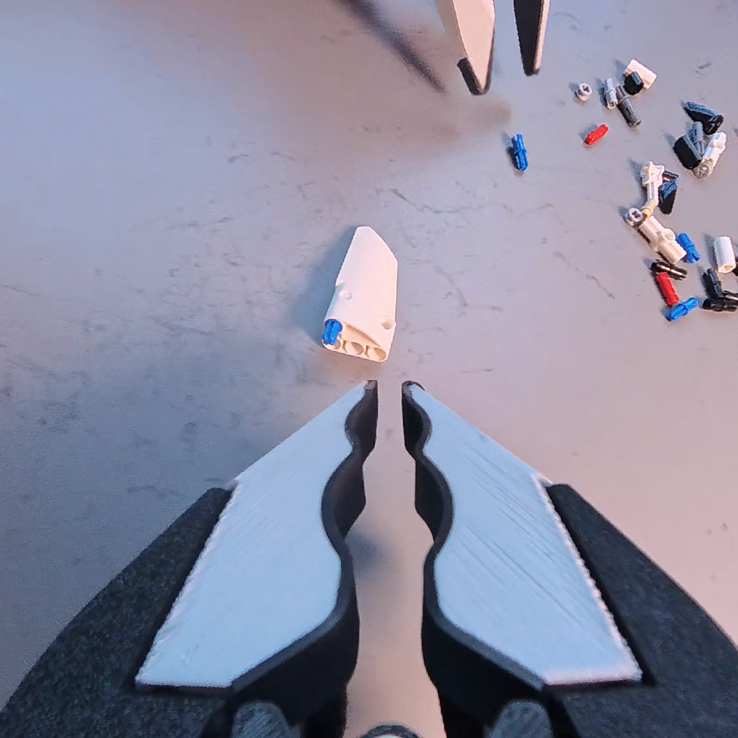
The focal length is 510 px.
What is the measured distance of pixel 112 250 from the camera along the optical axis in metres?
0.184

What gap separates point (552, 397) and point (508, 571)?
134 mm

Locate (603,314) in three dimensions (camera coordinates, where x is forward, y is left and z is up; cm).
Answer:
(22.0, -10.3, 2.1)

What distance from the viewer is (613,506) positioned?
18.0 cm

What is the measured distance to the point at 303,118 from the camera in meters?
0.230

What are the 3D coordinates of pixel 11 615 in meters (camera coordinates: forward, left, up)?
(0.130, 0.093, -0.066)

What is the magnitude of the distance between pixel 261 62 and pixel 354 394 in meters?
0.178

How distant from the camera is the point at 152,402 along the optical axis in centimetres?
16.3

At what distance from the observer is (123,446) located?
0.509 feet

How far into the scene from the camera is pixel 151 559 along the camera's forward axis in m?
0.078

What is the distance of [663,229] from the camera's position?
0.790 ft

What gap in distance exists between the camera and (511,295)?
214 mm

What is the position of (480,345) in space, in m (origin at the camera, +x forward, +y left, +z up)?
(0.200, -0.045, 0.007)

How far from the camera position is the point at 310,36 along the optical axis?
253 millimetres
